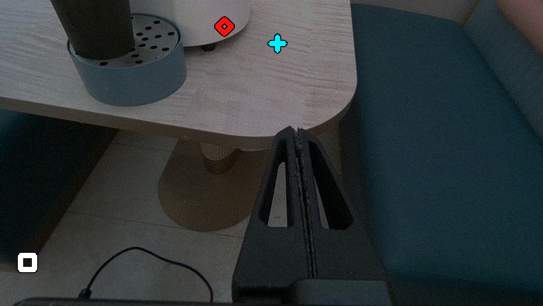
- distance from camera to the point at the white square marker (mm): 874
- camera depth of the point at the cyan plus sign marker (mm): 445
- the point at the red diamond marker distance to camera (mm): 399
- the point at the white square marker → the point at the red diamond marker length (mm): 967
